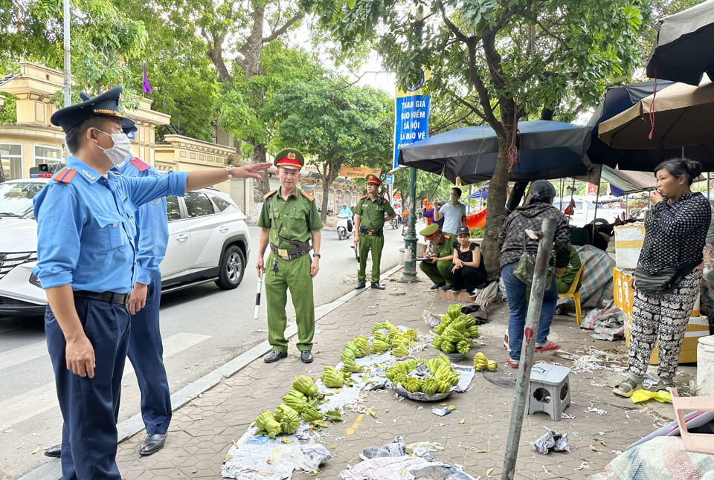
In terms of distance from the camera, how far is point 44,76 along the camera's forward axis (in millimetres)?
19844

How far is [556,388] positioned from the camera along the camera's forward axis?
357 cm

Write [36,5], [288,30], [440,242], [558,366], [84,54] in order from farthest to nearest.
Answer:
[288,30], [84,54], [36,5], [440,242], [558,366]

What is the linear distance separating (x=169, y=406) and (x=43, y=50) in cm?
1197

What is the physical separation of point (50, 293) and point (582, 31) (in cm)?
662

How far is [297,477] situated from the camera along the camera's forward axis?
9.47ft

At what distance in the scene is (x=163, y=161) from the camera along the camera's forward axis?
86.7 ft

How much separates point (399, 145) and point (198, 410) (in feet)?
22.1

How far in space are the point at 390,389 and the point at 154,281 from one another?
2.20m

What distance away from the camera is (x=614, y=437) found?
3.37m

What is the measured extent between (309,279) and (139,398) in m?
1.90

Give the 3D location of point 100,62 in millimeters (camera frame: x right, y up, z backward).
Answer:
(-6664, 4619, -12383)

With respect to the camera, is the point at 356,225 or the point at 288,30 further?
the point at 288,30

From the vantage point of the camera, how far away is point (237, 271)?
9070 mm

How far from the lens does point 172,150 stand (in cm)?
2631

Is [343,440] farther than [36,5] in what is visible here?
No

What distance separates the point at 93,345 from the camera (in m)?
2.24

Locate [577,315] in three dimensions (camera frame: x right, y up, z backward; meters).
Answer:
(2.99, -1.02, -6.48)

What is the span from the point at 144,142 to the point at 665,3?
22.9 m

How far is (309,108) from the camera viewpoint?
24406 millimetres

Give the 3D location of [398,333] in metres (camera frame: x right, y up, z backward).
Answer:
(0.48, -1.10, -5.56)

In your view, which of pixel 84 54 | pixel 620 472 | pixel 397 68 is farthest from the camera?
pixel 84 54

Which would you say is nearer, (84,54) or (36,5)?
(36,5)
